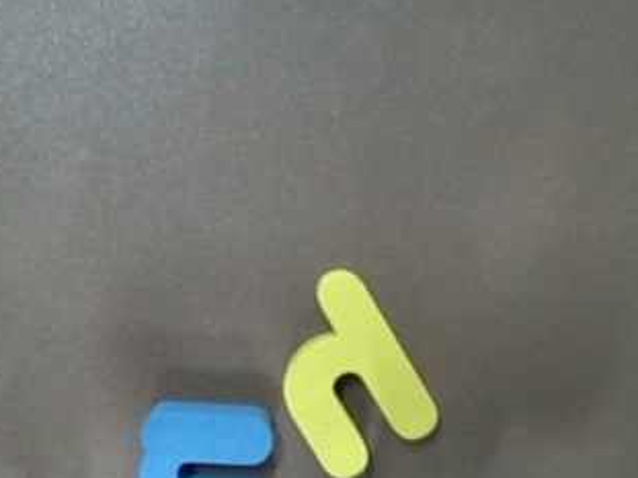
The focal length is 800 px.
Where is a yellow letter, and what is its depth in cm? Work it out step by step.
Pixel: (364, 349)
Edge pixels: (288, 407), (396, 343)
Span in pixels = sqrt((396 - 288)^2 + (407 - 343)^2) = 126 px
True span: about 2.2 cm
Depth = focal length * true span / span in pixels = 800 * 2.2 / 126 = 14.0 cm
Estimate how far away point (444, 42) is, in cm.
14.0
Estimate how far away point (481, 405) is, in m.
0.147
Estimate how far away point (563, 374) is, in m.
0.146
